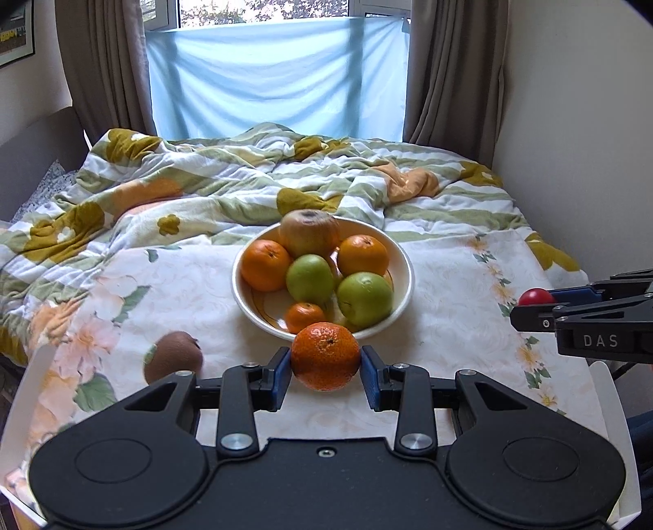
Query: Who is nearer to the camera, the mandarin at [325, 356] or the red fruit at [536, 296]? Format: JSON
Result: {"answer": "mandarin"}
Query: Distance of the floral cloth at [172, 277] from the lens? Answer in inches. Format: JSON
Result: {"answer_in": 14.0}
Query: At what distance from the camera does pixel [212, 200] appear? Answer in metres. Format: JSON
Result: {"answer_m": 0.735}
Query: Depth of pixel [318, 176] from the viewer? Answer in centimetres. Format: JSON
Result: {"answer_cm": 93.8}
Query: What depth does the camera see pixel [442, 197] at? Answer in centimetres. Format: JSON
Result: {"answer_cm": 85.8}
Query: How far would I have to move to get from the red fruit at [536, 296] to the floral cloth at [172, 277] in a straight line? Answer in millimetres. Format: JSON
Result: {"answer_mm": 391}
